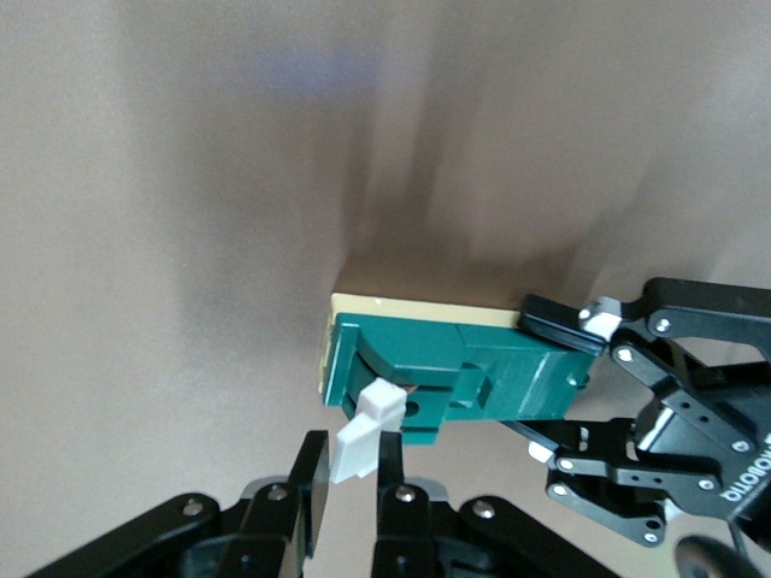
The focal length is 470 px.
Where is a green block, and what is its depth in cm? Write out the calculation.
Location: (472, 372)
Opposite edges: (326, 373), (574, 395)
Size in the image = √((574 − 326)² + (395 − 373)²) = 249 px
Real size ≈ 10.3 cm
Distance = focal length × real size ÷ size in the image = 470 × 10.3 ÷ 249 = 19.4 cm
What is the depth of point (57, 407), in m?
0.197
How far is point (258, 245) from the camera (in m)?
0.177
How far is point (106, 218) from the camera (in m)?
0.162
